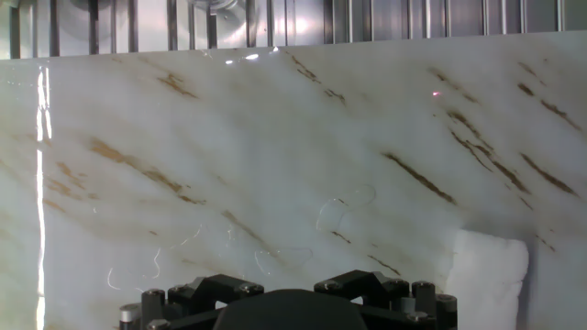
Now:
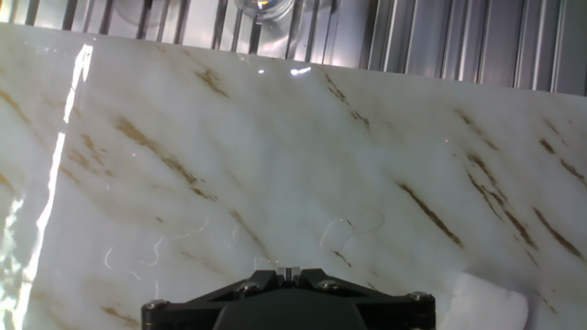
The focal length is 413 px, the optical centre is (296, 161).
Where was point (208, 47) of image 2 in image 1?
[166, 49]
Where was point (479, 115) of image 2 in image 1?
[453, 70]
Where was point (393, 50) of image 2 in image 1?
[356, 18]
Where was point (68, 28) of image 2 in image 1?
[17, 56]
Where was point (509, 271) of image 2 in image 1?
[505, 220]
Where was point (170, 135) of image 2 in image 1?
[145, 147]
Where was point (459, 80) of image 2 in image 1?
[428, 37]
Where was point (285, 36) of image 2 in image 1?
[243, 22]
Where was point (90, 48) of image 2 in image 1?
[45, 73]
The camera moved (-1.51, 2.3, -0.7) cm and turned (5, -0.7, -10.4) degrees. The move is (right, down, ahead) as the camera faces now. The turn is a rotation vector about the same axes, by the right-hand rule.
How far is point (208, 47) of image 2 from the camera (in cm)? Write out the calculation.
Same point in image 1: (166, 49)
Lens distortion: small
With the camera's turn undone = (166, 49) rotated by (-5, 0.7, 10.4) degrees = (193, 67)
Shift in y = 67 - 47 = 20 px
Pixels from centre = 67 - 161 = -94 px
Depth = (focal length × move down - pixels from centre × move ahead) / shift = (413 × 2.3 - (-94) × (-0.7)) / 20 = (949.9 - 65.8) / 20 = 884.1 / 20 = 44.2 cm
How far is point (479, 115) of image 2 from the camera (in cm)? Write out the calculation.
Same point in image 1: (453, 70)
Lens distortion: small
With the camera's turn undone = (453, 70) rotated by (-5, 0.7, 10.4) degrees = (467, 136)
Shift in y = 136 - 115 = 21 px
Pixels from centre = 136 - 161 = -25 px
Depth = (focal length × move down - pixels from centre × move ahead) / shift = (413 × 2.3 - (-25) × (-0.7)) / 21 = (949.9 - 17.5) / 21 = 932.4 / 21 = 44.4 cm
